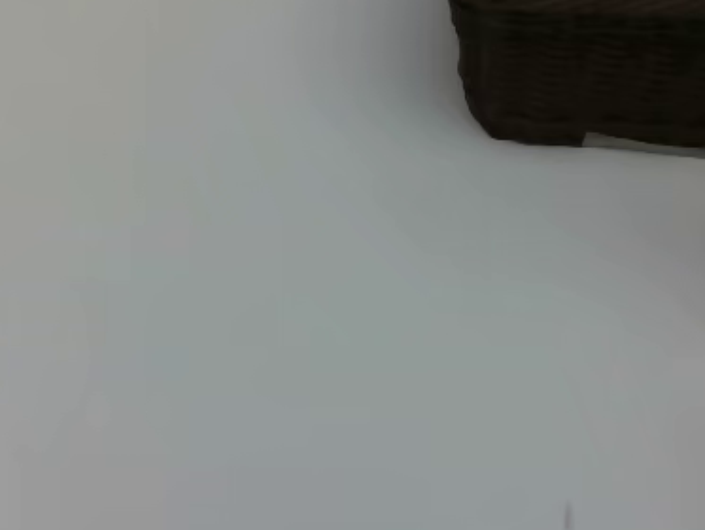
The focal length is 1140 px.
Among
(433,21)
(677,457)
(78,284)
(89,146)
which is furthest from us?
(433,21)

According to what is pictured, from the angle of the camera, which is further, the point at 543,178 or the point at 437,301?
the point at 543,178

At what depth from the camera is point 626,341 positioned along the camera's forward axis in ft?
1.539

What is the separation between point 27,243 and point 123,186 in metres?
0.051

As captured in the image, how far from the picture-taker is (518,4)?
46.3 centimetres

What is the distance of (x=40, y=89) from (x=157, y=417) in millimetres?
199

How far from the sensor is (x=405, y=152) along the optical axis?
21.14 inches

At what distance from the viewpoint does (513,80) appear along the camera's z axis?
509 millimetres

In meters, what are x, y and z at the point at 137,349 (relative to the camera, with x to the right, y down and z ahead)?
(-0.086, 0.034, 0.455)

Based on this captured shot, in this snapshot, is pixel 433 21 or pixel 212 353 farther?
pixel 433 21

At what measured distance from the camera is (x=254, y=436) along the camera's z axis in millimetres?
430

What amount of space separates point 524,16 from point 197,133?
0.160 meters

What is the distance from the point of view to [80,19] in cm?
58.8

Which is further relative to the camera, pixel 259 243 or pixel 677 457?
pixel 259 243

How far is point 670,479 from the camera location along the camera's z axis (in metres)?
0.427

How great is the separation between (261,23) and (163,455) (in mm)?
260

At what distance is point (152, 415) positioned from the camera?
434mm

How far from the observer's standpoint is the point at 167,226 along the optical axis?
19.63 inches

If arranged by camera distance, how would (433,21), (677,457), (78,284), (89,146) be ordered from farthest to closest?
(433,21), (89,146), (78,284), (677,457)

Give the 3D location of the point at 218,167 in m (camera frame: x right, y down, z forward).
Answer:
(-0.061, -0.044, 0.524)

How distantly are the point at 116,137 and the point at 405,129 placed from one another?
135mm

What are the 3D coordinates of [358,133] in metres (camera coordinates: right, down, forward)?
(0.003, -0.062, 0.544)

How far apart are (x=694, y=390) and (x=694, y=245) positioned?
0.079 metres
